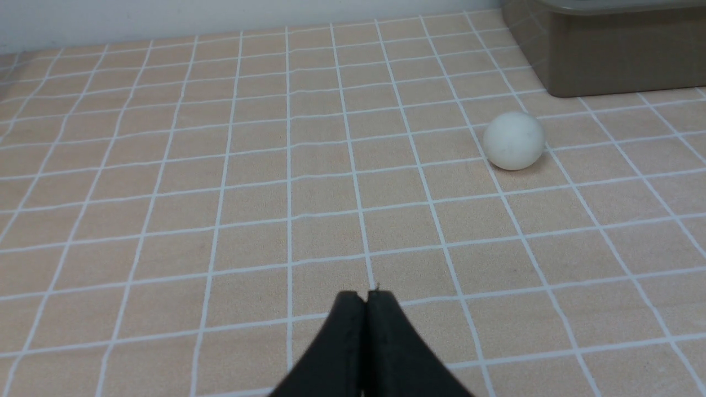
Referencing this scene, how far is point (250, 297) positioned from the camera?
0.285 m

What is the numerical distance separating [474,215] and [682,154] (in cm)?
17.0

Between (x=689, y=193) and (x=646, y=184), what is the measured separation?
0.026 meters

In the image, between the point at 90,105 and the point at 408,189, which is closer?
the point at 408,189

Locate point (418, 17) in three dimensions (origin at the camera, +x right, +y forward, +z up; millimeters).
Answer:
(69, 551, 206)

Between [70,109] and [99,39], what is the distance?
0.137 m

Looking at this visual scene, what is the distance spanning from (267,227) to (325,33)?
0.944 ft

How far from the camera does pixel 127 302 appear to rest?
0.935 ft

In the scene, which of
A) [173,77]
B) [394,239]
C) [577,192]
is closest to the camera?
[394,239]

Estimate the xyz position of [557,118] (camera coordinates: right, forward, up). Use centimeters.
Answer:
(16.2, 40.1, 6.9)

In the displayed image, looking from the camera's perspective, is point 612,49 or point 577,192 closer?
point 577,192

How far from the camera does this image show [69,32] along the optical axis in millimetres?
526

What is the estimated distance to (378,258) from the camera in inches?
11.88

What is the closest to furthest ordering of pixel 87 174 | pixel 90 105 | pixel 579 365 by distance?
pixel 579 365 → pixel 87 174 → pixel 90 105

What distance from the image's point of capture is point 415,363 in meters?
0.083

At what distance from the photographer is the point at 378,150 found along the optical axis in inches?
14.96

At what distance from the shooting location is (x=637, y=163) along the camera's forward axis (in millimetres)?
358

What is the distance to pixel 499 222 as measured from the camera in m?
0.320

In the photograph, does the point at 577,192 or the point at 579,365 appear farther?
the point at 577,192

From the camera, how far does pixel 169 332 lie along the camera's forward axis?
27.0cm

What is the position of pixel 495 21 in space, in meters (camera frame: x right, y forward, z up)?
(0.151, 0.538, 0.197)

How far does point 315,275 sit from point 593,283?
15.9 centimetres

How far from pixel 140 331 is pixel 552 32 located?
342 mm
